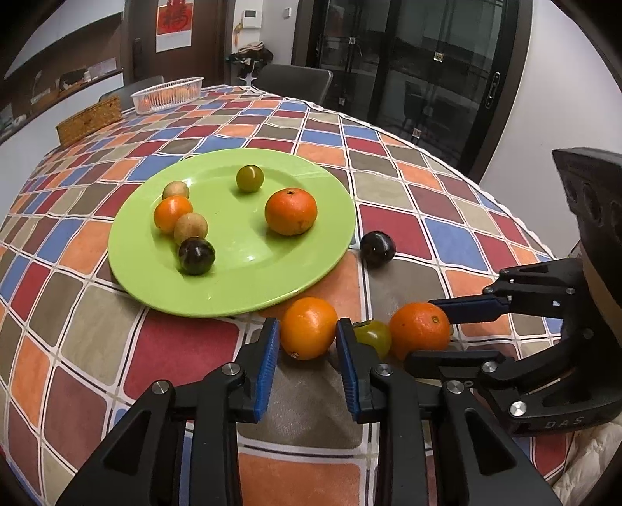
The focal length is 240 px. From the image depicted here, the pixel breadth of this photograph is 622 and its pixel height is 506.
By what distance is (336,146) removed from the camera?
13.52 inches

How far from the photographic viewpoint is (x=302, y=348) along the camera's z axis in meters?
0.114

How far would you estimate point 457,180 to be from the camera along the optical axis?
34.0 cm

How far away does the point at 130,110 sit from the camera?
23.35 inches

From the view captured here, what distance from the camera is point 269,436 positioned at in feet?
0.330

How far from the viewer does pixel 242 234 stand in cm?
18.7

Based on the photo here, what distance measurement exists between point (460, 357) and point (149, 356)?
175 millimetres

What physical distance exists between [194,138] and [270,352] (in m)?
0.389

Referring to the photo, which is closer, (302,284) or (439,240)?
(302,284)

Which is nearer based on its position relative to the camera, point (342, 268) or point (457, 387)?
point (457, 387)

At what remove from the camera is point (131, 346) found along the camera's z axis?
0.118 metres

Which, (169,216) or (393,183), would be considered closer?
(169,216)

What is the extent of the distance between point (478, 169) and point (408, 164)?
881 millimetres

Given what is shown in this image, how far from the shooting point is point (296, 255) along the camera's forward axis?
0.166 m

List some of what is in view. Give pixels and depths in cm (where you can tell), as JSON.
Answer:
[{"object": "smooth orange fruit", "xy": [308, 327], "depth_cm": 11.6}, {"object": "green plate", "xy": [241, 280], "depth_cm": 14.8}, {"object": "white basket", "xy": [168, 94], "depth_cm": 49.8}, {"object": "big orange", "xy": [291, 211], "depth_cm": 16.9}, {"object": "wicker box", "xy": [89, 123]}, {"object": "dark plum", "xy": [376, 248], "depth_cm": 17.5}]

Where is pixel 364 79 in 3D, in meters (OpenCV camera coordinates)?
(0.367, -1.209, 1.195)

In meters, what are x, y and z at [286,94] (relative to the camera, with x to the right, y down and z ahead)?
(-0.070, -0.531, 0.612)

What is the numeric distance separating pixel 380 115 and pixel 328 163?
1.294 meters
